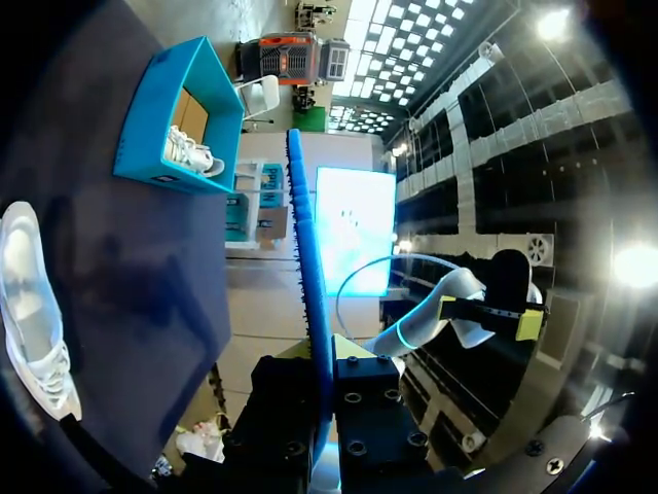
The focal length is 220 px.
Question: Can you tell how far the surface at x=215, y=118 is from the camera? Round it.
Answer: Around 0.6 meters.

Question: which one closer to camera, the surface at x=432, y=178 or the surface at x=255, y=81?
Answer: The surface at x=255, y=81 is in front.

Question: What's the depth to the surface at x=212, y=137? Round it.
Answer: Roughly 0.6 meters from the viewpoint.

